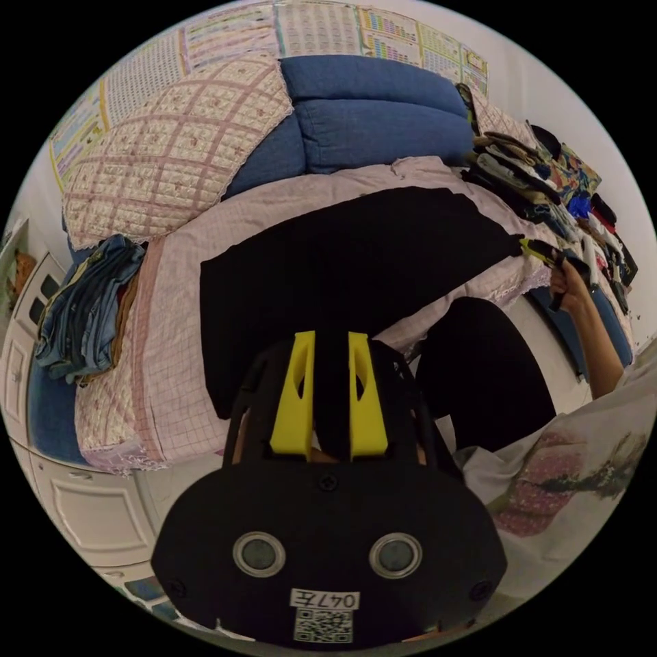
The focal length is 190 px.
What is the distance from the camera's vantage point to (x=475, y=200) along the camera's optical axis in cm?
76.8

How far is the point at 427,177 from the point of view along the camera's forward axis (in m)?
0.873

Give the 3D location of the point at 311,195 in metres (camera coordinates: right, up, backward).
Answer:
(-0.094, 0.659, -0.770)

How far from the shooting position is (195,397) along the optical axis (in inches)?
15.36

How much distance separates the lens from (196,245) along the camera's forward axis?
0.670m

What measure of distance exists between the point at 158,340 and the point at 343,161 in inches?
50.68

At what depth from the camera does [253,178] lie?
783 mm

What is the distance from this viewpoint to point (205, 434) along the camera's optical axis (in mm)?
360

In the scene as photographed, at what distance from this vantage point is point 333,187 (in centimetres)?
80.0

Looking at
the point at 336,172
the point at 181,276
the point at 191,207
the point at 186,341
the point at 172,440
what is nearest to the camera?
the point at 172,440

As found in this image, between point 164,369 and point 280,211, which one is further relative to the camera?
point 280,211

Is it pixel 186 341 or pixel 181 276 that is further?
pixel 181 276

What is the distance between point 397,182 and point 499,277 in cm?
74.4

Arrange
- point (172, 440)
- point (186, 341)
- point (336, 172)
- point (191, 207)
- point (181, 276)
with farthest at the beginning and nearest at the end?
point (336, 172) → point (191, 207) → point (181, 276) → point (186, 341) → point (172, 440)

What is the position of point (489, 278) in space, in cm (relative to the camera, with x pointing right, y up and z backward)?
(54.8, 19.8, -51.8)

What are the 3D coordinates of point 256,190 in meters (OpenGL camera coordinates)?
(-0.401, 0.775, -0.819)

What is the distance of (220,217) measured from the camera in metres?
0.742

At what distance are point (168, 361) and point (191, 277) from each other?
0.314 m

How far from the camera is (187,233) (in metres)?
0.727

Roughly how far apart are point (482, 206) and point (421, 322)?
0.985m

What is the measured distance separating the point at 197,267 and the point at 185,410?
1.690 ft

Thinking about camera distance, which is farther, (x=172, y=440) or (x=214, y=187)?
(x=214, y=187)

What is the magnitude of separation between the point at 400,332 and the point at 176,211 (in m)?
1.207
